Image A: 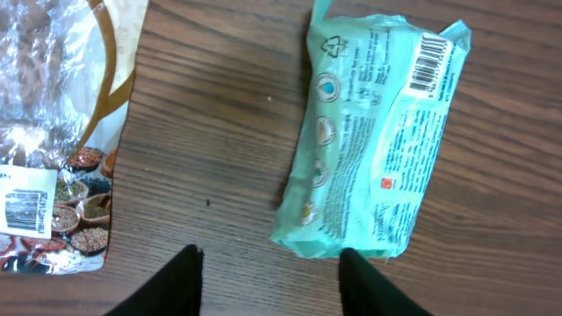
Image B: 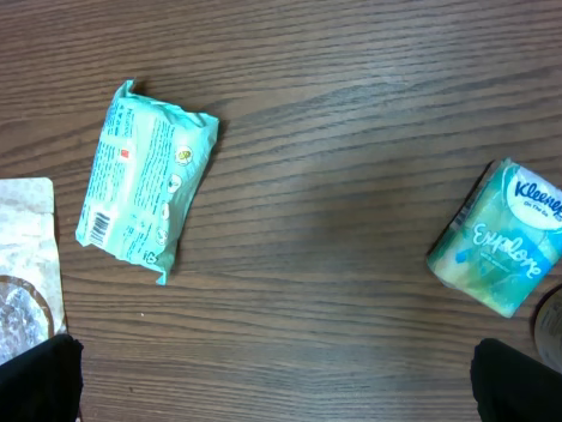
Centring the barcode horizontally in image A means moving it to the right.
